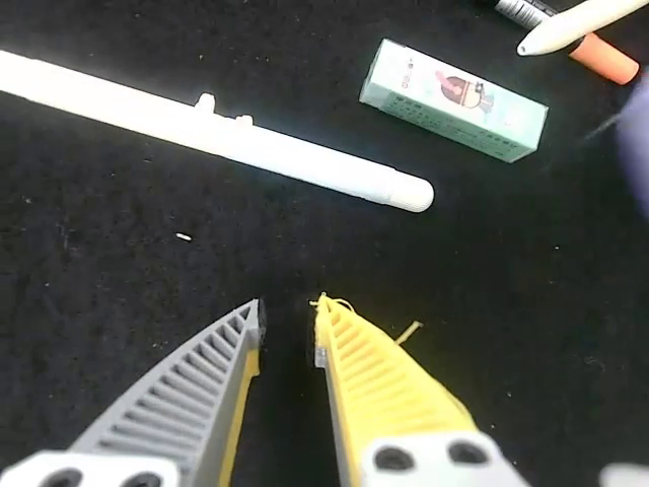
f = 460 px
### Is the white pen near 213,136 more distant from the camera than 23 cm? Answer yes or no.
no

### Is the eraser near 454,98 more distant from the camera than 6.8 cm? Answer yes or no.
yes

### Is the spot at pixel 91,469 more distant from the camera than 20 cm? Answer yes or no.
no

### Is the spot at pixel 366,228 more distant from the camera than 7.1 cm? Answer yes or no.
yes

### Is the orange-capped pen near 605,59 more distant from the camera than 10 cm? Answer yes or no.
yes

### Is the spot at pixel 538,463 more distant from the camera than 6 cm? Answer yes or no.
yes

